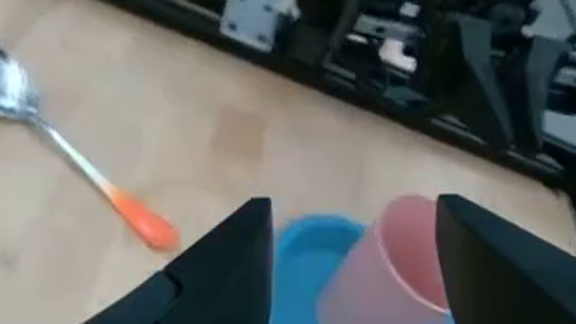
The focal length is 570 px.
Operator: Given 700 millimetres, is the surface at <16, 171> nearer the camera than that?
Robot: yes
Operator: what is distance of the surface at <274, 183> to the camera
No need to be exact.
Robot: roughly 46 centimetres
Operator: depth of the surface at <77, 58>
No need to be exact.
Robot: roughly 46 centimetres
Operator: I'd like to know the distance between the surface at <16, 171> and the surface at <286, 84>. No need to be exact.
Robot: roughly 26 centimetres
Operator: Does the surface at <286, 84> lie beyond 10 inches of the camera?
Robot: yes
